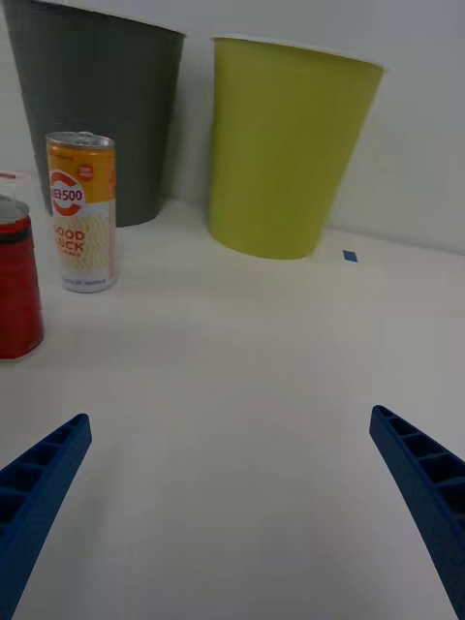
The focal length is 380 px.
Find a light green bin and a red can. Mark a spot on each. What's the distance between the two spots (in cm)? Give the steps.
Light green bin: at (283, 139), depth: about 40.9 cm
Red can: at (21, 325), depth: about 26.0 cm
Gap across the image: about 28.1 cm
Depth gap = 40.9 - 26.0 = 14.9 cm
Straight-line distance = sqrt(gap across the image^2 + depth gap^2) = sqrt(28.1^2 + 14.9^2) = 31.8 cm
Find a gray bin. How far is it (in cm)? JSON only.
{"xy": [128, 82], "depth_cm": 41.2}
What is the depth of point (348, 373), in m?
0.32
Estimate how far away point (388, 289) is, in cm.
48.0
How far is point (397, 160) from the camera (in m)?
0.57
